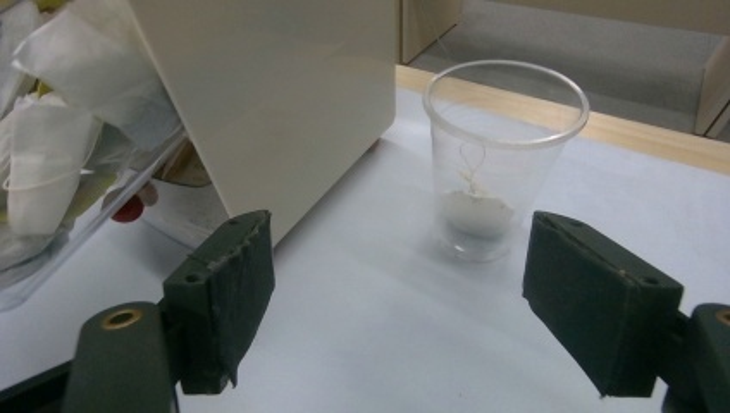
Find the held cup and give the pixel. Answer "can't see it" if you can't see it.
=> can't see it
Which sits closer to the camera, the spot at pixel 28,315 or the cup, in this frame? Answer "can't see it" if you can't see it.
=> The cup.
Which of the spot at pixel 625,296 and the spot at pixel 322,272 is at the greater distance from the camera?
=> The spot at pixel 322,272.
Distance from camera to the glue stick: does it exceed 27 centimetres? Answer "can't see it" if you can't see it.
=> can't see it
